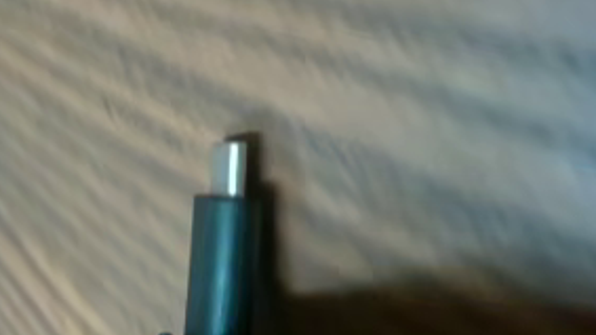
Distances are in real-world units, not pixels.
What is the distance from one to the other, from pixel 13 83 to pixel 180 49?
47 mm

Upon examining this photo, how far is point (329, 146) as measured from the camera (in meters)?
0.085

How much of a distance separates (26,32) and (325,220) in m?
0.069

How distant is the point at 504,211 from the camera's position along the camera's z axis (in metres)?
0.074

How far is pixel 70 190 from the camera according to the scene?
0.396 ft

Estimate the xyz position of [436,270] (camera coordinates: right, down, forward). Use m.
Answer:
(0.015, 0.012, 0.080)

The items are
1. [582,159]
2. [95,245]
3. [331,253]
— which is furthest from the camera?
[95,245]

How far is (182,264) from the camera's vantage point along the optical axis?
0.106m

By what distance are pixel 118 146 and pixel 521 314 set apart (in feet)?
0.216

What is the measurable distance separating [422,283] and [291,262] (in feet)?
0.062

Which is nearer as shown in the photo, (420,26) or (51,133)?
(420,26)

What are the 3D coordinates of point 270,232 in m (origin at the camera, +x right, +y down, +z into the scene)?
(-0.004, 0.009, 0.094)

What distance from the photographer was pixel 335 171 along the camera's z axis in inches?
3.37

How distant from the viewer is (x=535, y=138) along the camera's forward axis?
0.070 meters

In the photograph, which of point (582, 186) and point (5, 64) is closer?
point (582, 186)

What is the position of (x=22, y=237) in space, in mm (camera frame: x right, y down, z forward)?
(-56, 14, 134)

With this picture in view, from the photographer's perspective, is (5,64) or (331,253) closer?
(331,253)

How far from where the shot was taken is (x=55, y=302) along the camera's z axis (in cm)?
13.1

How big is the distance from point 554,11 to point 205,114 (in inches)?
1.92

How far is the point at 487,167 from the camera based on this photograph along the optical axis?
74 mm

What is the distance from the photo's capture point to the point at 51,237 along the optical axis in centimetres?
12.8

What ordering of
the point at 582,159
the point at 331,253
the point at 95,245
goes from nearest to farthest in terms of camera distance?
the point at 582,159, the point at 331,253, the point at 95,245

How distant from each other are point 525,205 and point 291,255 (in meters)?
0.032
